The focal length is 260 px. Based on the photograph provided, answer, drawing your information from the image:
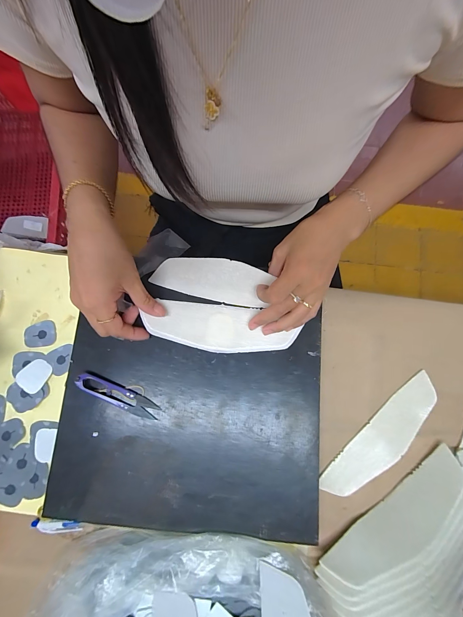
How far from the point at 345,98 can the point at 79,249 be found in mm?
251

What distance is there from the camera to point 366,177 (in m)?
0.294

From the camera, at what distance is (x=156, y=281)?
0.324 metres

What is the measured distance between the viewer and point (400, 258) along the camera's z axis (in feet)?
3.777

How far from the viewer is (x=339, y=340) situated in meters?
0.338

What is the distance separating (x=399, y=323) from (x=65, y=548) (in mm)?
483

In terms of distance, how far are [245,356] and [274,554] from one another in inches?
8.30

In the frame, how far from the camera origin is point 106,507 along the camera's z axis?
0.276 metres

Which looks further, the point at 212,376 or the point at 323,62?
the point at 212,376

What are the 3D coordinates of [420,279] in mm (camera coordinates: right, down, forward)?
(818, -124, 1113)

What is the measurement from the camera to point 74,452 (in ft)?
0.947

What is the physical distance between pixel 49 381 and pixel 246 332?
0.252 meters

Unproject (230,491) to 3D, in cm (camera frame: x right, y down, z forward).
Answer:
(-0.1, 20.1, 27.6)

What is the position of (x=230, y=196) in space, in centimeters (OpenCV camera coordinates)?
(-0.1, -11.4, 26.7)

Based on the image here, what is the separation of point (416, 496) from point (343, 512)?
0.084 m

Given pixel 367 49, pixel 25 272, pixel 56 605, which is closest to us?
pixel 367 49

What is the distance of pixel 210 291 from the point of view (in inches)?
12.39

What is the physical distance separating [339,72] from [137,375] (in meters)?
0.327

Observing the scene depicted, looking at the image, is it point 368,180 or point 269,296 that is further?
point 368,180

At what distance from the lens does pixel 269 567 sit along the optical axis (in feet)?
0.864

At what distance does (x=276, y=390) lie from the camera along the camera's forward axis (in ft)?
0.991

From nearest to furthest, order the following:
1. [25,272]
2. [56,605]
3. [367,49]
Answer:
[367,49], [56,605], [25,272]

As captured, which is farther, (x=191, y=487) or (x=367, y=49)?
(x=191, y=487)
